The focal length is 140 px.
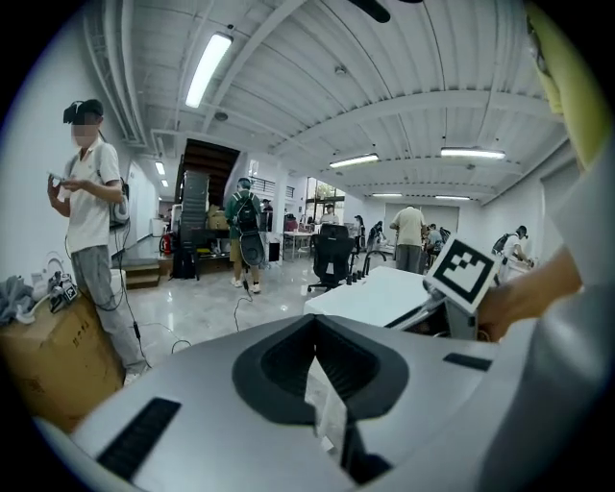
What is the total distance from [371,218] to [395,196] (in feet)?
3.80

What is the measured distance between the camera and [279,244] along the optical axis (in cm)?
329.4

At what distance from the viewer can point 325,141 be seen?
2728 mm

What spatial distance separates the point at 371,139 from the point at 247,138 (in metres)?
2.59

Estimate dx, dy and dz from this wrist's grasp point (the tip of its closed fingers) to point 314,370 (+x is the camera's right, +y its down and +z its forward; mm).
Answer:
(21, 781, 678)

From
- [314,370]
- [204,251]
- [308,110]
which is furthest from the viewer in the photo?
[204,251]

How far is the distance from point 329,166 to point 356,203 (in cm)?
158.2

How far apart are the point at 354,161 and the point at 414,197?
298.6 centimetres

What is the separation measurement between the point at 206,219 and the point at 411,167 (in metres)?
4.79

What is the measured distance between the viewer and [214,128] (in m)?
2.05

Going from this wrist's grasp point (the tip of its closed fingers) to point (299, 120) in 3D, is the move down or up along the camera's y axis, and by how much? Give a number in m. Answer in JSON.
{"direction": "up", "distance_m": 2.252}

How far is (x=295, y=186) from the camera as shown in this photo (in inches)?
191.57

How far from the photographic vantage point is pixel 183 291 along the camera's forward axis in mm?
1606

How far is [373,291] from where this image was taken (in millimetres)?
1082

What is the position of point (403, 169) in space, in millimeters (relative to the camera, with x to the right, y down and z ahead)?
(2561, -2091, 3351)

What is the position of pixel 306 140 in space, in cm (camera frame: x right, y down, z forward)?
(-8.4, -203.6, 247.3)

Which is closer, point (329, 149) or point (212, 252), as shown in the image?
point (212, 252)

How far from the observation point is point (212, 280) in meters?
2.15

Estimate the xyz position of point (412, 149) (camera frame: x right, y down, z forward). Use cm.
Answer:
(217.3, -203.8, 237.3)

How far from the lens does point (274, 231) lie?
3.63 metres

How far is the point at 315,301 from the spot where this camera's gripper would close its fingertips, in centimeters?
82.0

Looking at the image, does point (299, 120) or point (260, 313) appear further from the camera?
point (299, 120)

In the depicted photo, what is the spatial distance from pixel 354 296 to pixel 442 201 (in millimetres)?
5411

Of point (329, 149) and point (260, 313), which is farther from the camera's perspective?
point (329, 149)

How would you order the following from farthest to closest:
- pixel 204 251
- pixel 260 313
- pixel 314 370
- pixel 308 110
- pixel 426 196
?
pixel 426 196 > pixel 204 251 > pixel 308 110 > pixel 260 313 > pixel 314 370

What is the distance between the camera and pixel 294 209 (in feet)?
16.29

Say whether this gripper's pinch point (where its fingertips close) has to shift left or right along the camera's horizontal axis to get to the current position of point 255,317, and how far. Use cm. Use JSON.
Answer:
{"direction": "left", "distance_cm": 60.8}
